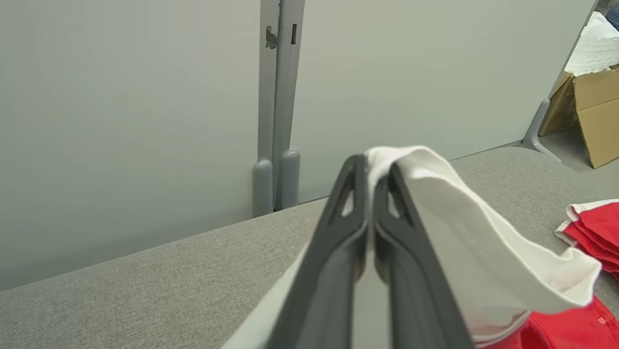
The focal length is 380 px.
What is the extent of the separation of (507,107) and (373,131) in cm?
41.5

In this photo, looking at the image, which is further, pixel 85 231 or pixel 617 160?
pixel 617 160

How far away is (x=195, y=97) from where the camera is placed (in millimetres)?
510

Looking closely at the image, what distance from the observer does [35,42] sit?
395 mm

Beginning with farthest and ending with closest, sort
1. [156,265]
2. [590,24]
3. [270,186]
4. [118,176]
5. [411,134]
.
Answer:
[590,24]
[411,134]
[270,186]
[118,176]
[156,265]

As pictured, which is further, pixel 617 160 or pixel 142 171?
pixel 617 160

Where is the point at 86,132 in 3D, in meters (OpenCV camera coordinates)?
(-0.263, -0.050, 0.477)

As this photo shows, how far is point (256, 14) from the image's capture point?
1.569 feet

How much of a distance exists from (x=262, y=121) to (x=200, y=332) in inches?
13.68

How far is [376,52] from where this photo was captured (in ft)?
1.970

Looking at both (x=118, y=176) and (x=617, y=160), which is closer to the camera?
(x=118, y=176)

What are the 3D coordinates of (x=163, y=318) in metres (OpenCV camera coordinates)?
(-0.109, 0.108, 0.303)

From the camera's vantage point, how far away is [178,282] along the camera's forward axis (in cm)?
33.2

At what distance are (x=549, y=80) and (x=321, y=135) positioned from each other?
2.225ft

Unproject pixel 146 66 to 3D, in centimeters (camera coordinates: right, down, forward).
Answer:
(-19.1, -12.7, 46.0)

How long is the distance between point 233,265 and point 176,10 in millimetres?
291

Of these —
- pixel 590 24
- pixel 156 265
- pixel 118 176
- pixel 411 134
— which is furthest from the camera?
pixel 590 24

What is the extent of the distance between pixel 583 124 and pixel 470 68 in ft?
1.906

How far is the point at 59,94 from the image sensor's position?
0.436 meters

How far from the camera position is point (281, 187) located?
0.679 metres

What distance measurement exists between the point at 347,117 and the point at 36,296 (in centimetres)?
48.1

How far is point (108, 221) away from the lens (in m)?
0.567

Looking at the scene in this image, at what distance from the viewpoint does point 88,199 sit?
532 mm
